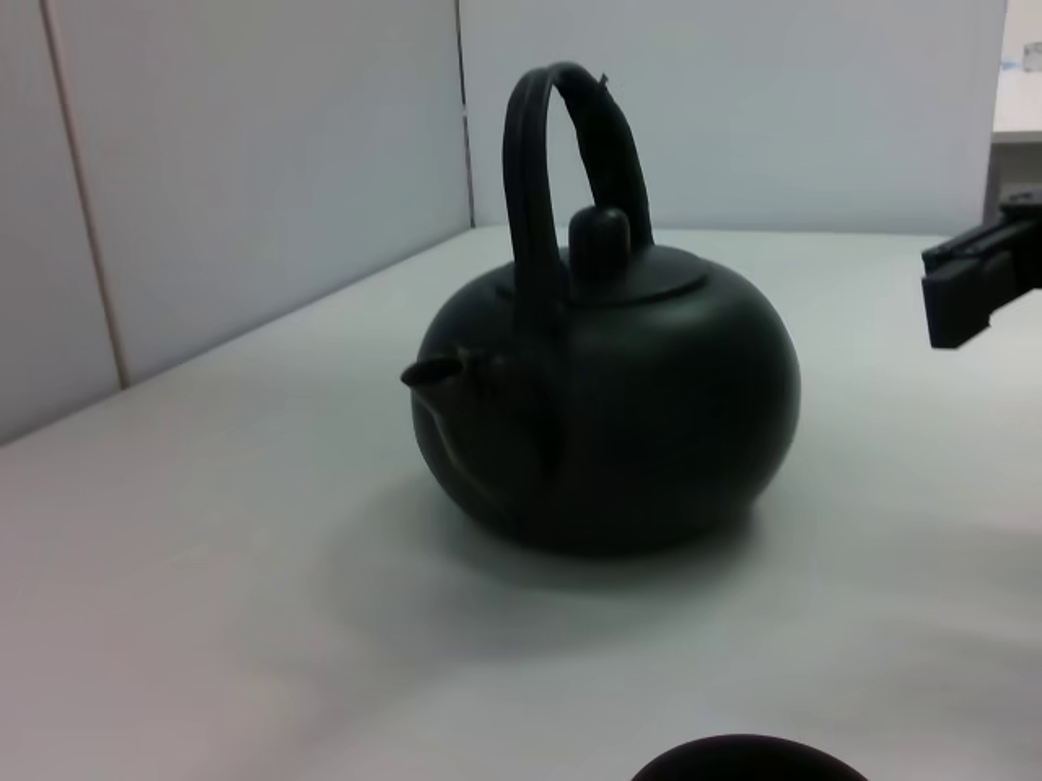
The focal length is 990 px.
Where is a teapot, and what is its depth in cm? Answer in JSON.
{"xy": [611, 409], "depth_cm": 29.3}
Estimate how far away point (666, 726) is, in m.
0.254
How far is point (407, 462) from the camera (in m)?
0.413
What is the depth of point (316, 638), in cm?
30.1
